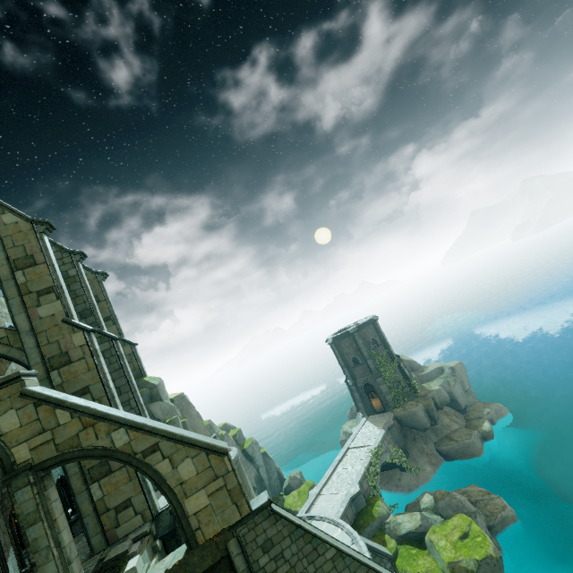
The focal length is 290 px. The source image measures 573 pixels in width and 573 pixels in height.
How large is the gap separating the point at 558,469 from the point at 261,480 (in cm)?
2911

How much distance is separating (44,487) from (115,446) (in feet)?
7.20

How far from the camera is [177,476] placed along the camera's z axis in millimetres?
10008

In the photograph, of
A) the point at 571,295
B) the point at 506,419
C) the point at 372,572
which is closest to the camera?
the point at 372,572

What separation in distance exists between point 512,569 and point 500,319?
75764mm

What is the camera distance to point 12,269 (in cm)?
1420

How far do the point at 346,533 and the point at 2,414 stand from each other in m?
19.3

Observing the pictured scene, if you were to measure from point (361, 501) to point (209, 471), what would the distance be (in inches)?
647

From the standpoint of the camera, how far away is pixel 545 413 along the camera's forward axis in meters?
40.6

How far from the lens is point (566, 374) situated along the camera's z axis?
4553cm

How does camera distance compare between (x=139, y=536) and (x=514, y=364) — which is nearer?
(x=139, y=536)

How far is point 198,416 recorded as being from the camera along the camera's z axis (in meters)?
23.6

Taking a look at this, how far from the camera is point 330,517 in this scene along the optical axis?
1972 centimetres

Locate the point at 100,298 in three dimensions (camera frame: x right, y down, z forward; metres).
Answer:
(-14.66, 0.95, 22.61)

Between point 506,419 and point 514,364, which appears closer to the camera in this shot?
point 506,419

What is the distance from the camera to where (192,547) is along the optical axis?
962 cm

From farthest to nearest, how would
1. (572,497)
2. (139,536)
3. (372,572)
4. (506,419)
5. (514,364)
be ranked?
(514,364) > (506,419) > (572,497) > (139,536) > (372,572)

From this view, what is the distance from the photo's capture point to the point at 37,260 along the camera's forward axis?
14.6m

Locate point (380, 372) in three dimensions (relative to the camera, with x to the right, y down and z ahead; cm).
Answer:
(1076, 974, 3262)

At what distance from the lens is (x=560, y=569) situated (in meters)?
17.1

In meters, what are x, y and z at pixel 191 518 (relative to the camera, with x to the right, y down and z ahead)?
(-3.25, 7.93, 9.77)

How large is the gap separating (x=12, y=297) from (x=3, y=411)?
22.7ft
